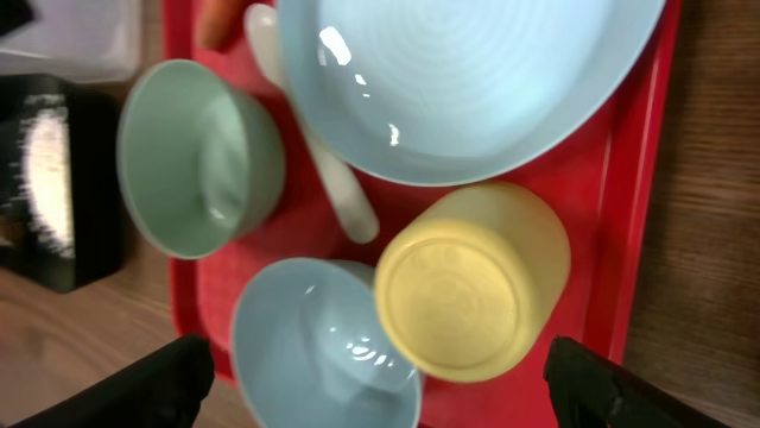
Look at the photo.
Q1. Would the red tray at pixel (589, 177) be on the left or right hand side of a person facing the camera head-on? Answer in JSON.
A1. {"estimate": "left"}

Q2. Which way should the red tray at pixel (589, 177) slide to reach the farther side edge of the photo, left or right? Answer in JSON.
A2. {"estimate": "left"}

